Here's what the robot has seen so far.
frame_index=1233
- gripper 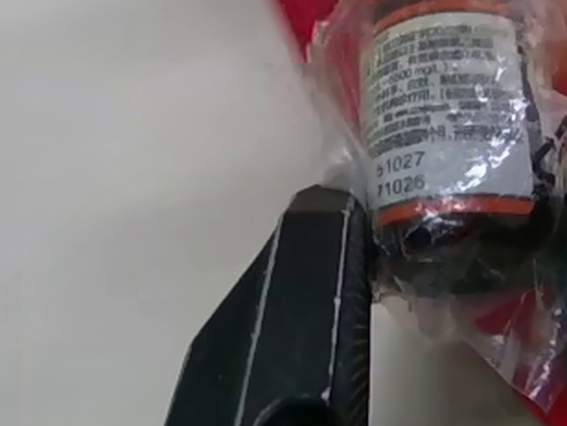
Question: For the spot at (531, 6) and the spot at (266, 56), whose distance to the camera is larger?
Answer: the spot at (266, 56)

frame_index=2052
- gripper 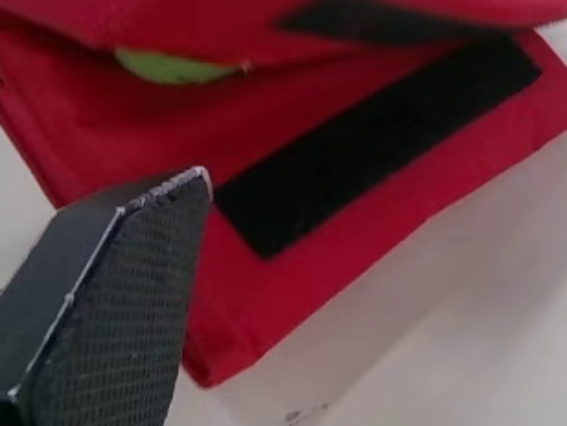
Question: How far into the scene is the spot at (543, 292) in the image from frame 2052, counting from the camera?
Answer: 0.212 metres

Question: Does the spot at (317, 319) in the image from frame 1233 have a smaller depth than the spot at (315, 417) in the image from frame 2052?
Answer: yes

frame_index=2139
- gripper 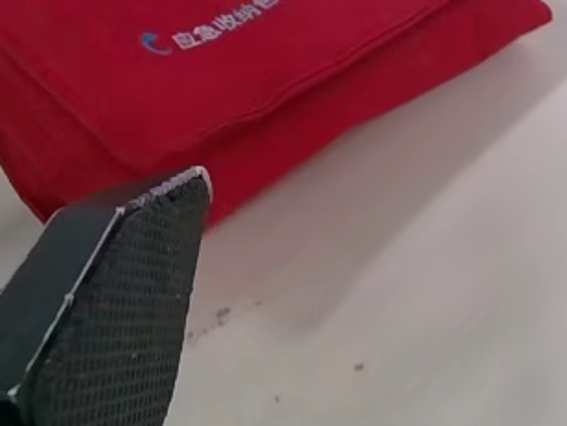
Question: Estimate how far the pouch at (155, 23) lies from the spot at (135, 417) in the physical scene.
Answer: 0.130 metres

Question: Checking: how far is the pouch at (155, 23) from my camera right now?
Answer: 0.186 metres

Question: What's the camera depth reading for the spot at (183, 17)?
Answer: 0.188 metres

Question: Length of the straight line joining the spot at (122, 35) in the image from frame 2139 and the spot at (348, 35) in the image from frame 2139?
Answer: 0.058 metres

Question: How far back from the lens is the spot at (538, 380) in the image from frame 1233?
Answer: 0.087 metres

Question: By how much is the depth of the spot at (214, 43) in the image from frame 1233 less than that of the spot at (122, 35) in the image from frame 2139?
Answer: 0.040 metres

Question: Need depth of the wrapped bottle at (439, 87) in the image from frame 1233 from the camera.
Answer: 0.083 metres

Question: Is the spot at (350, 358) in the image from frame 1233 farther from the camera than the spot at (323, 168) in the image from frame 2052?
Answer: no

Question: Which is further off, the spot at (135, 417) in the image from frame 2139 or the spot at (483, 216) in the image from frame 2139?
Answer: the spot at (483, 216) in the image from frame 2139

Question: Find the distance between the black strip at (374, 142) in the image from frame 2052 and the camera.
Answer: 0.212 metres

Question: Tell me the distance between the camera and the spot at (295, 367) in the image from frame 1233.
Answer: 0.063 metres

